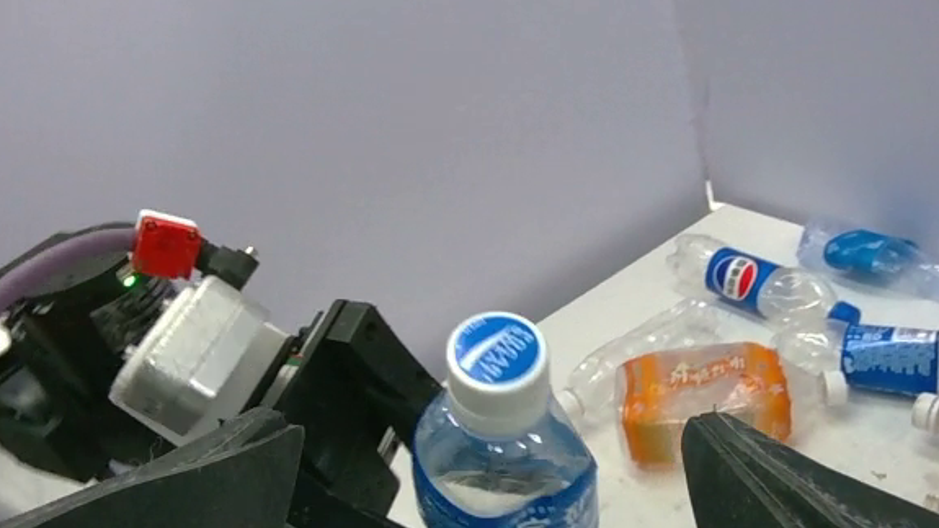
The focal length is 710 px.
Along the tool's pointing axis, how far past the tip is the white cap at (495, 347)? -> Approx. 4.6 centimetres.
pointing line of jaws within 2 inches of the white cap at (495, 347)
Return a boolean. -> true
